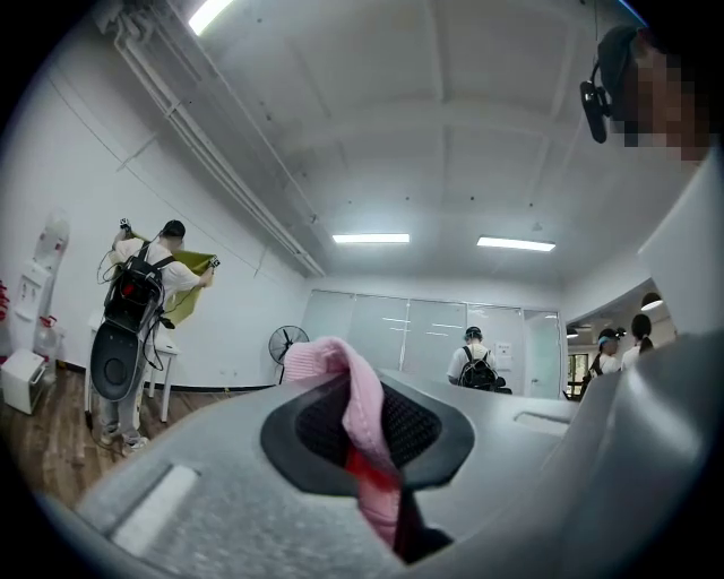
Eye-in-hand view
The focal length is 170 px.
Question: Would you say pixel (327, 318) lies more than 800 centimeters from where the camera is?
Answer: No.

